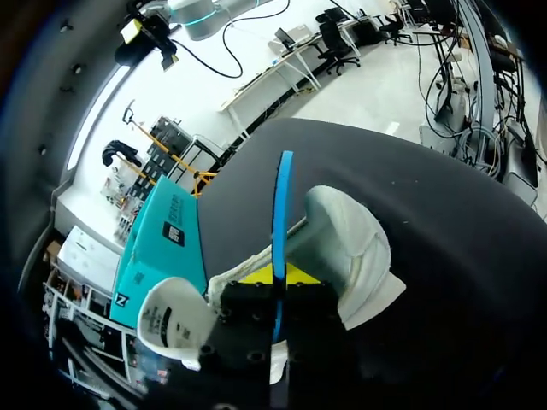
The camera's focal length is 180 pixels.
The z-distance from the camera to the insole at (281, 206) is 9 cm.
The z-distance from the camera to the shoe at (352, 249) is 10 cm.
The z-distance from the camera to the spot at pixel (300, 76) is 282 cm.
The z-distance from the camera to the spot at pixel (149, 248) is 25 cm.
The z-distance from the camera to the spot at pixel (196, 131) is 252 cm.
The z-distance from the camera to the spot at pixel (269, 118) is 288 cm.
